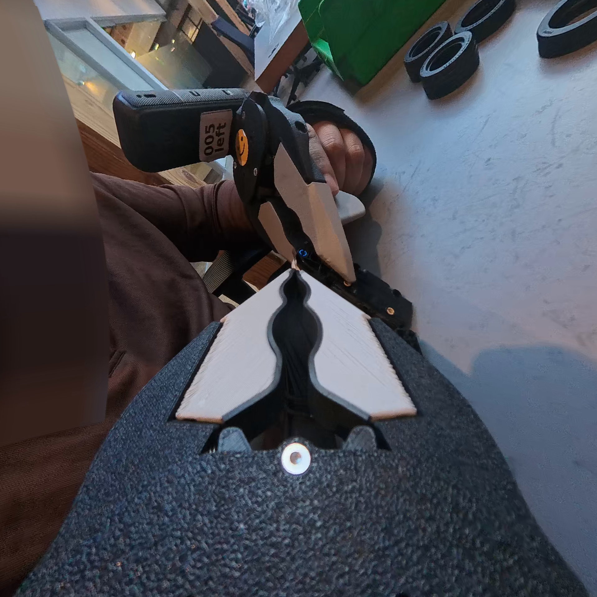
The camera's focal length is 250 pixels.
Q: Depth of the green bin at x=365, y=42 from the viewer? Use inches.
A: About 12.2in from the camera.
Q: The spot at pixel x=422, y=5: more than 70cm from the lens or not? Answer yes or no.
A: No.
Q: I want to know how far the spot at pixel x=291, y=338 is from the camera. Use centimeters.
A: The depth is 33.8cm.
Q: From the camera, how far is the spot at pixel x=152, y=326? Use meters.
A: About 0.277m.
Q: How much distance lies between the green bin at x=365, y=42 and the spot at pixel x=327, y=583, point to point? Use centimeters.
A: I'd say 45.9cm.
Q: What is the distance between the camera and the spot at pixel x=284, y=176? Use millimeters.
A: Roughly 168mm from the viewpoint.
